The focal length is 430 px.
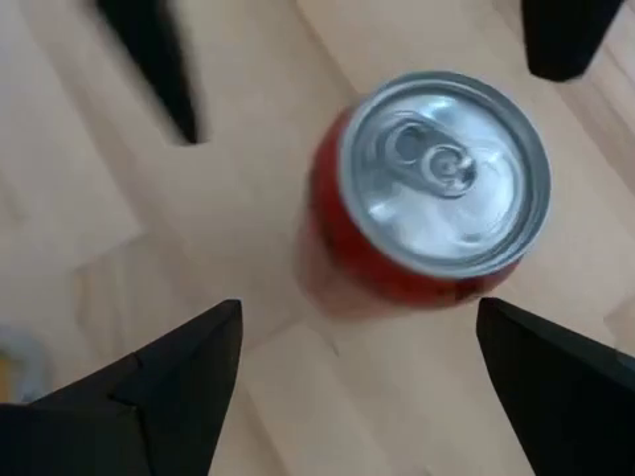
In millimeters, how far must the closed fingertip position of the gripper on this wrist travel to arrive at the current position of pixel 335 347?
108

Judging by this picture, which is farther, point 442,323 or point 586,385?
point 442,323

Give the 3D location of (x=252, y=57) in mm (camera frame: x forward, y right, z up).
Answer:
(245, -37, 103)

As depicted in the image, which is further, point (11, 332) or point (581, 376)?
point (11, 332)

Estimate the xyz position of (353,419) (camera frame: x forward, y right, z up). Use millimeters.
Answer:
(204, 17, -87)

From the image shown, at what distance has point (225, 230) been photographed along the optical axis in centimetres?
22.0

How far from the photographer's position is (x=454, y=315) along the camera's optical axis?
0.724 feet

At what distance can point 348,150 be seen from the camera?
10.4cm

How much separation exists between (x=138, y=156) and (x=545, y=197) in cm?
19.4

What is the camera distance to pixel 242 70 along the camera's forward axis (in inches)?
9.53

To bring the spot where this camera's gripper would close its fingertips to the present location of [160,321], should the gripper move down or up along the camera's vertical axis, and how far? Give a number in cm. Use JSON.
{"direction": "down", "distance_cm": 2.1}

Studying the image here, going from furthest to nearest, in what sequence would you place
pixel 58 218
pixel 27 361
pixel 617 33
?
1. pixel 617 33
2. pixel 58 218
3. pixel 27 361

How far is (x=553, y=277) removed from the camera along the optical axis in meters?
0.231

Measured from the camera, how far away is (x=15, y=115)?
22.3 centimetres

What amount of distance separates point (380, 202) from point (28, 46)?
236 millimetres

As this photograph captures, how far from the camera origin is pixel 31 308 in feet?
0.662

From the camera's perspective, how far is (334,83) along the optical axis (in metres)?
0.246

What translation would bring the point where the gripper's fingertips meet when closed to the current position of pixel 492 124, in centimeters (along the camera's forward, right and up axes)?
(0.3, 3.4, 4.9)

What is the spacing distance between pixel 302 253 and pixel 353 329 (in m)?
0.047

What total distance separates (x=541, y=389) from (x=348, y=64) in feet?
0.708

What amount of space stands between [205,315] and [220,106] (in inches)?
6.69

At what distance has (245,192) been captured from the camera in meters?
0.225

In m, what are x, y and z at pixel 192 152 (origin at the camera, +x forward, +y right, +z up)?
(0.228, -0.066, 0.045)

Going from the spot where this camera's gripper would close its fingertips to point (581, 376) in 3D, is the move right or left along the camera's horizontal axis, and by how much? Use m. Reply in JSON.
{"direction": "right", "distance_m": 0.031}

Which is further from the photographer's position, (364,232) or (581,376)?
(364,232)

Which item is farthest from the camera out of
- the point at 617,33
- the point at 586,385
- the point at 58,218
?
the point at 617,33

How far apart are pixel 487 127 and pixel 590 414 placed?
0.073 m
